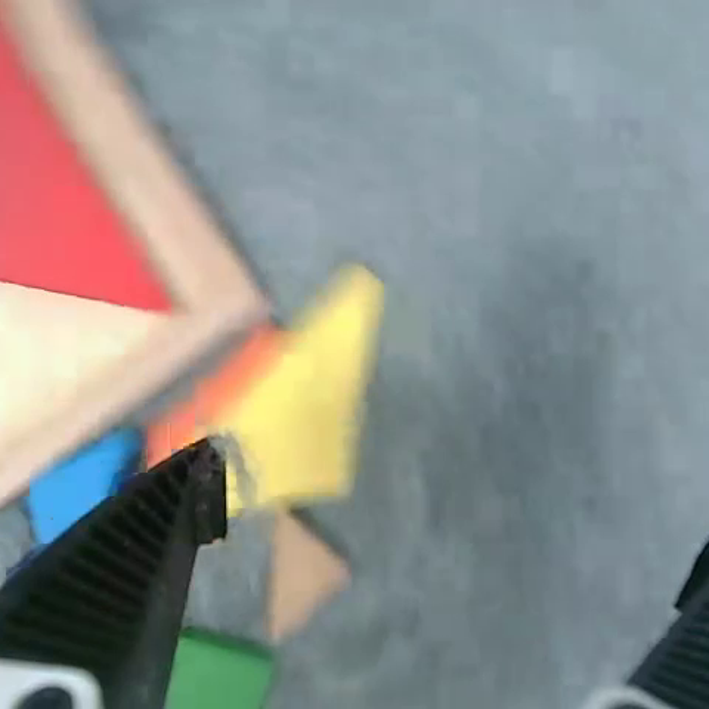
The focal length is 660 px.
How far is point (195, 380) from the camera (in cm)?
19.1
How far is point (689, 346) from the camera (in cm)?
23.0
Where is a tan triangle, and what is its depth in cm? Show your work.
Position in the image: (303, 578)
Edge pixels: (271, 576), (347, 581)
Size in the image = sqrt((347 - 271)**2 + (581 - 576)**2) = 76 px
Physical size ~ 2.6 cm
Distance from the camera = focal length * physical size / size in the image = 660 * 2.6 / 76 = 22.6 cm
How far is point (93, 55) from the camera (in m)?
0.172
